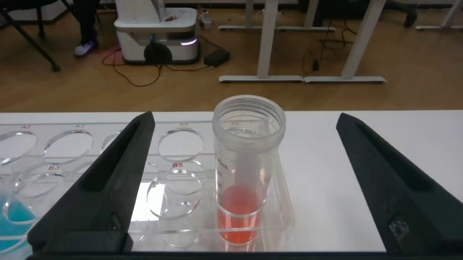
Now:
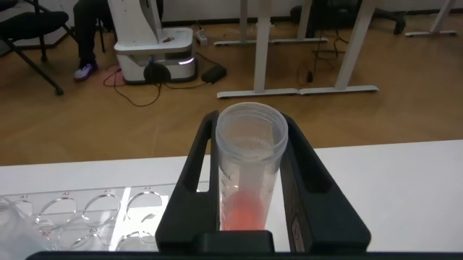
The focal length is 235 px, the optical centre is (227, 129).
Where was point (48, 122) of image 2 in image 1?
[44, 98]
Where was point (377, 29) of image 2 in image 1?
[387, 20]
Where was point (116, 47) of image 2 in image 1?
[116, 23]
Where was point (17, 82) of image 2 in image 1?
[13, 57]
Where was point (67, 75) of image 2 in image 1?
[65, 52]
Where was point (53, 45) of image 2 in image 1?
[51, 21]
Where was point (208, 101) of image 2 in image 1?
[210, 84]
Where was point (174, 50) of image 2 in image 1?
[177, 29]
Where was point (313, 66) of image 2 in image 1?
[319, 55]
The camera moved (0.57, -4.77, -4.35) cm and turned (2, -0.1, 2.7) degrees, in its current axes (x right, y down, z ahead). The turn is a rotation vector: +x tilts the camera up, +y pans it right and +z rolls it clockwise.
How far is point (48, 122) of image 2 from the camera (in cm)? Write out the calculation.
In image 1: (44, 98)
Lens distortion: small
Corrected for the turn = (44, 98) rotated by (-2, 0.1, -2.7) degrees = (44, 115)
Parallax in y = 115 − 122 = -7 px, too small to triangulate
Depth ≈ 151.8 cm
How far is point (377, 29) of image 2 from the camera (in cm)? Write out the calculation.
In image 1: (387, 20)
Lens distortion: small
Corrected for the turn = (387, 20) rotated by (-2, 0.1, -2.7) degrees = (380, 22)
Parallax in y = 22 − 29 = -7 px, too small to triangulate
Depth ≈ 265.9 cm
